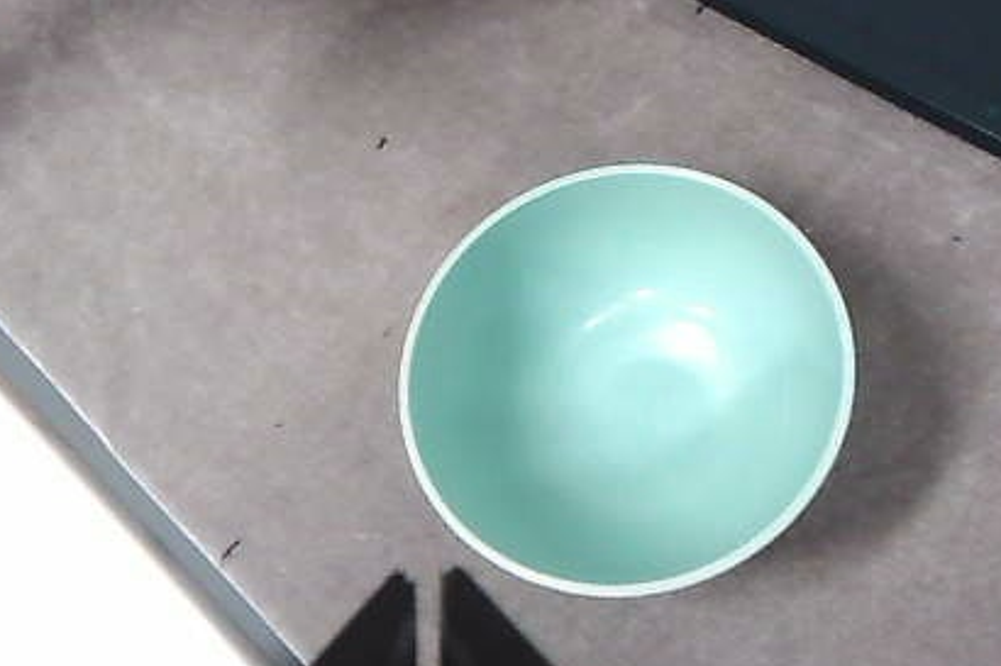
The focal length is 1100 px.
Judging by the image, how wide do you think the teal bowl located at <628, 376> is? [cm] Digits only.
11.7
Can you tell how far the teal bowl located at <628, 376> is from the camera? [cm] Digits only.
34.0
